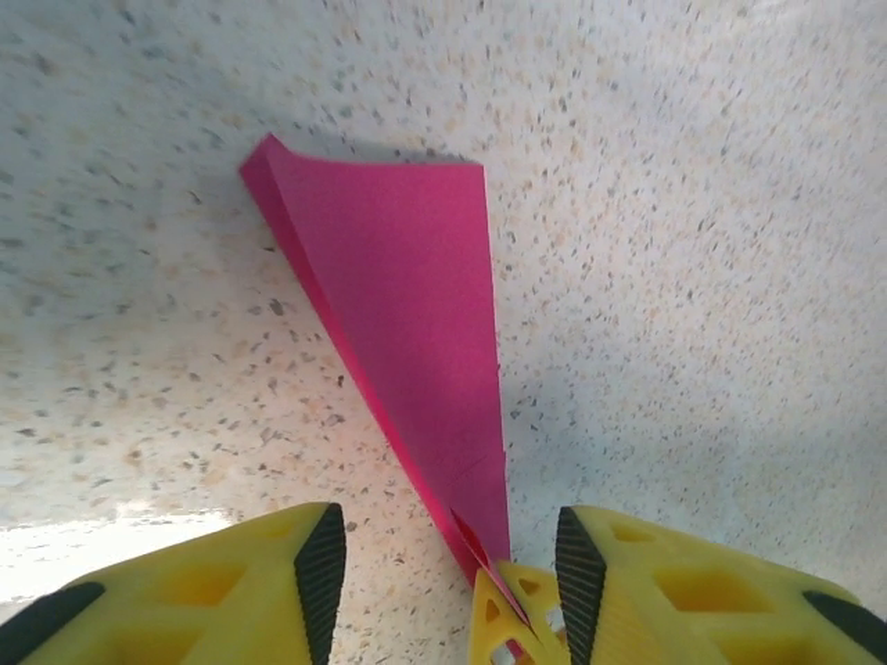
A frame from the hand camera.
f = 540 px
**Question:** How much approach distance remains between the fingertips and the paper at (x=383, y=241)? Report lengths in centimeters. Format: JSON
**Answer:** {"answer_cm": 8.9}

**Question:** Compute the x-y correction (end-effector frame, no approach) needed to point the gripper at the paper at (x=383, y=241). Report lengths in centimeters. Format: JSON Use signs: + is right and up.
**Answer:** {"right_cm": -2.1, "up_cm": 2.3}

